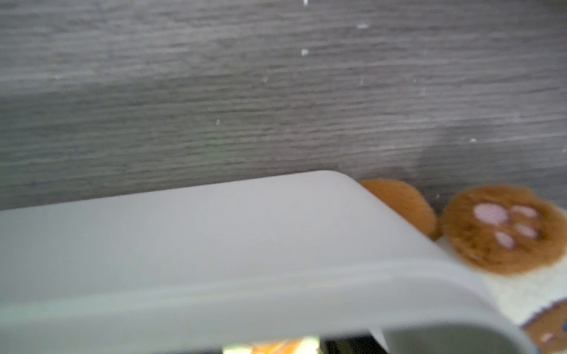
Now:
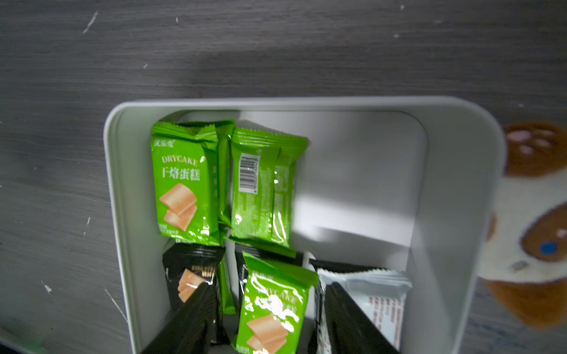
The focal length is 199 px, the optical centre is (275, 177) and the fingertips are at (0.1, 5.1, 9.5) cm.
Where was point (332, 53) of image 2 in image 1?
[206, 87]
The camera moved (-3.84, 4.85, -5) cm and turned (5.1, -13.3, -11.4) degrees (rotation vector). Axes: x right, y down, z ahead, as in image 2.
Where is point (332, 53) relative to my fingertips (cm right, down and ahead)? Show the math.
In image 1: (206, 87)
Lens distortion: small
Corrected for the turn = (206, 87) rotated by (-5.1, 13.3, 11.4) degrees = (272, 104)
Disparity in x = 272 - 332 = -60 px
Pixels from centre = 272 - 275 = -3 px
Depth = (focal length × move right - pixels from centre × move ahead) / disparity = (199 × (-3.84) - (-3) × (-5)) / (-60) = (-764.16 - 15) / (-60) = -779.16 / (-60) = 13.0 cm
Right of the camera ≈ 3.7 cm
Down from the camera ≈ -7.6 cm
From the fingertips = (right, down, depth) - fingertips = (3.7, -7.6, 13.0) - (0.1, 5.1, 9.5) = (3.6, -12.7, 3.5) cm
Between the fingers? no
